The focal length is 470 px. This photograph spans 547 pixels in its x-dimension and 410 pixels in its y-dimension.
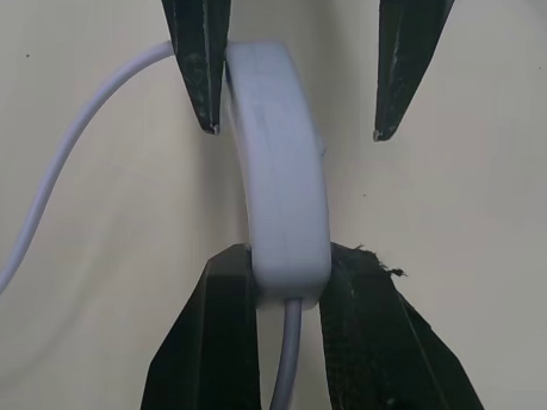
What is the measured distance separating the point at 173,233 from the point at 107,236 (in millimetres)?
27

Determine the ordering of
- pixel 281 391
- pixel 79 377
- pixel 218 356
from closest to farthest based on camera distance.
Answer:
pixel 218 356
pixel 281 391
pixel 79 377

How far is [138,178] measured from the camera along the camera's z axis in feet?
0.626

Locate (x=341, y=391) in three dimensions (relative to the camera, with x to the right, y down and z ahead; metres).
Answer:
(0.011, 0.030, 0.077)

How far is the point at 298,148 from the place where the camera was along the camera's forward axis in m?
0.084

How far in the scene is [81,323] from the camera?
0.166 metres

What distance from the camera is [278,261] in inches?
2.94

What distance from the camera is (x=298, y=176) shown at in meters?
0.081

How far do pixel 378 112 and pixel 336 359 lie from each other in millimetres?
51

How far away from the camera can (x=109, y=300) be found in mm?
168

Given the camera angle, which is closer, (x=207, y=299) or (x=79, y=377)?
(x=207, y=299)

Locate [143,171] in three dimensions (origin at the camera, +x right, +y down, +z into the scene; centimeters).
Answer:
(-5.4, -1.4, 19.2)

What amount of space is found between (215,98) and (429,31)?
44 millimetres

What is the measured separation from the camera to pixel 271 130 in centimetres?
8.5

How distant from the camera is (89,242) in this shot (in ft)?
0.593

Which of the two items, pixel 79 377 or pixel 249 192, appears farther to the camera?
pixel 79 377

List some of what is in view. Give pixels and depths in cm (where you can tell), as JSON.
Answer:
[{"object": "switch", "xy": [277, 178], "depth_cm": 8.1}, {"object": "thin white cord", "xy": [42, 200]}]

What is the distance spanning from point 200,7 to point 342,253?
5.3 cm
